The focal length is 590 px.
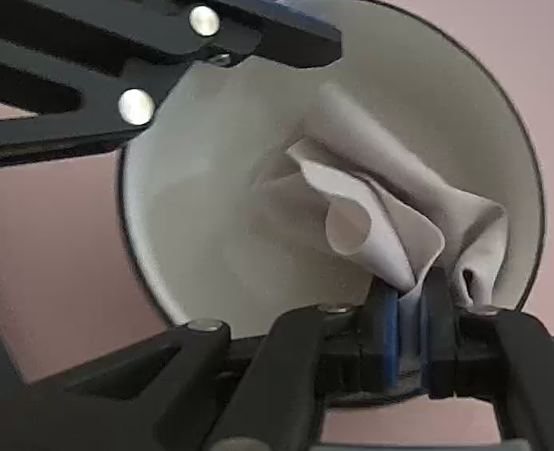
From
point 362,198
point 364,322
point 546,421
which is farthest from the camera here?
point 362,198

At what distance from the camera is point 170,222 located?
0.15 meters

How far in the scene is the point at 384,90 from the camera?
0.15 meters

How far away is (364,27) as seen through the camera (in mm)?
147

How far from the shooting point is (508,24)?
0.918ft

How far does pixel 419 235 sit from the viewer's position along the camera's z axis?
0.421ft

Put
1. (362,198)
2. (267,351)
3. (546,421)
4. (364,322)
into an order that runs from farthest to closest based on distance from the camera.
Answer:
1. (362,198)
2. (364,322)
3. (267,351)
4. (546,421)

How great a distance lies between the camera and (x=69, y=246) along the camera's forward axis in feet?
0.68

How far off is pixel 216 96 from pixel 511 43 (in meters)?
0.19

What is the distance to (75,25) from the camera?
111mm

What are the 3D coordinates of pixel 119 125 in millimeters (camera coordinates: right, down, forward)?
(-32, -19, 115)

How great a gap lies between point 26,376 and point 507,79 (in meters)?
0.24

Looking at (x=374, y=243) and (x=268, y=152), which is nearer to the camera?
(x=374, y=243)

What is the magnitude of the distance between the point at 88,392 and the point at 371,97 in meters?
0.10

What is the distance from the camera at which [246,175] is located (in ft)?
0.51

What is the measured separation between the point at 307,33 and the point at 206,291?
0.231 ft

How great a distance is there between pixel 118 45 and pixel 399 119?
0.07m

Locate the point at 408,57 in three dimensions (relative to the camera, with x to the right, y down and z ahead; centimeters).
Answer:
(3.3, -4.3, 14.6)

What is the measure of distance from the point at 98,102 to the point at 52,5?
0.071 ft

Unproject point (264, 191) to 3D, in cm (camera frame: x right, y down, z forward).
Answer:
(-0.3, -0.9, 15.3)

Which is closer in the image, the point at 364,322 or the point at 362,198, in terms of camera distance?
the point at 364,322

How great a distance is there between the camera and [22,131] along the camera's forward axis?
0.335 ft

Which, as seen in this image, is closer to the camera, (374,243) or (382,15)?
(374,243)
